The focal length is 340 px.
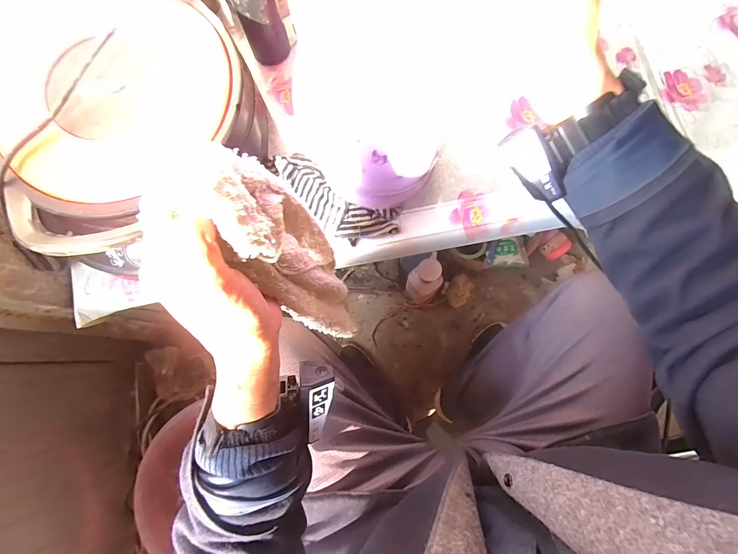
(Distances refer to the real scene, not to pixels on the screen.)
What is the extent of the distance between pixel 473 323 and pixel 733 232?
66.4 centimetres

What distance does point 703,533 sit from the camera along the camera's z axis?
16.0 cm

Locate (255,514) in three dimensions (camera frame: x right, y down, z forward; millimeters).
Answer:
(-83, 174, 252)

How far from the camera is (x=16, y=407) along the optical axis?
56.0cm

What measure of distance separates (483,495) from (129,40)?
659 millimetres

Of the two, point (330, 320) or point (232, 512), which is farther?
point (330, 320)

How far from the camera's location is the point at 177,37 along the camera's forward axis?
0.45 m

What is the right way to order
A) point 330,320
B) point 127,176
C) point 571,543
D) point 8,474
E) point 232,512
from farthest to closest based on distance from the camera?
1. point 8,474
2. point 127,176
3. point 330,320
4. point 232,512
5. point 571,543

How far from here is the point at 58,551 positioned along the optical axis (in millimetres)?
584

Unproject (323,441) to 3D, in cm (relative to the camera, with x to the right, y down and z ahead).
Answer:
(-5.8, 20.7, 43.4)

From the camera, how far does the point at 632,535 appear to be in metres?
0.18

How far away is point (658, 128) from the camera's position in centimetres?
26.1

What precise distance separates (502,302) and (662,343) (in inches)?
24.82

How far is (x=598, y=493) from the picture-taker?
20.1cm

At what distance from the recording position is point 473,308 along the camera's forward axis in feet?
2.95

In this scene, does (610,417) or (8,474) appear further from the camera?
(8,474)

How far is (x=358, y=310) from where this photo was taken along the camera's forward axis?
2.988ft

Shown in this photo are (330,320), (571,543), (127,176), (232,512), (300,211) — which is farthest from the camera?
(127,176)

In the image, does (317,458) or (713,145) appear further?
(713,145)

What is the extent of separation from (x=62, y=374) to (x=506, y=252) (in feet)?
2.98

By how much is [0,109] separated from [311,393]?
1.864ft

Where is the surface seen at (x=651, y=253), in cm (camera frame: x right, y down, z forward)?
(21.7, -1.8, 26.5)

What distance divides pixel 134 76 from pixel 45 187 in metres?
0.18
